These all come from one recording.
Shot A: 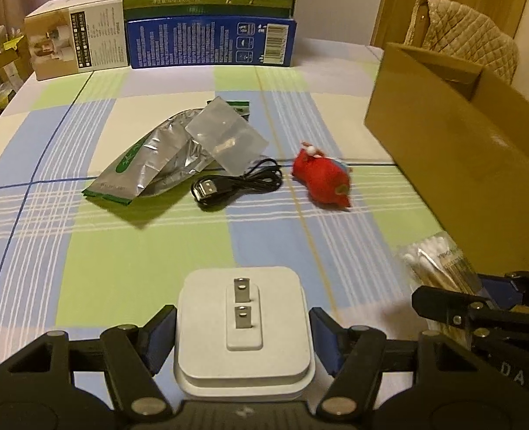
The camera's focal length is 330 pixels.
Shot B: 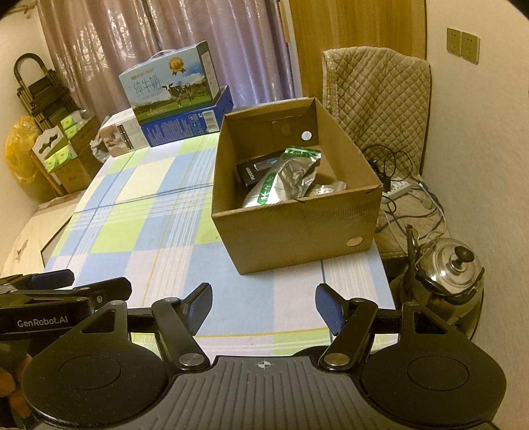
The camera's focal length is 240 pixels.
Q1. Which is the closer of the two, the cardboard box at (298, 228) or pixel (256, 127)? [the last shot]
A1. The cardboard box at (298, 228).

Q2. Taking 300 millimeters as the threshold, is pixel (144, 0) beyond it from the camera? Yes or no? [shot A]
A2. Yes.

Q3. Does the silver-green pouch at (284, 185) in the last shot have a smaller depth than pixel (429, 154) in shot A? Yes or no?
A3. No.

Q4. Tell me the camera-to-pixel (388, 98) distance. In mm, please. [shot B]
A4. 721 millimeters.

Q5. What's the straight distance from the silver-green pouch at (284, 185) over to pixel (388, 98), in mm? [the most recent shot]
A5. 663 millimeters.

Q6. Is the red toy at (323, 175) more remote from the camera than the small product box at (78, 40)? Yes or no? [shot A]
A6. No.

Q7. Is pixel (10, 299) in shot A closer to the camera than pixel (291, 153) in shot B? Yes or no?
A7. Yes.

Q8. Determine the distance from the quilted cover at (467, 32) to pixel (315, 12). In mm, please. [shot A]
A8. 619 millimeters.

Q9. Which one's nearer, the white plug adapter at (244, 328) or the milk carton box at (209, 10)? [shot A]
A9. The white plug adapter.

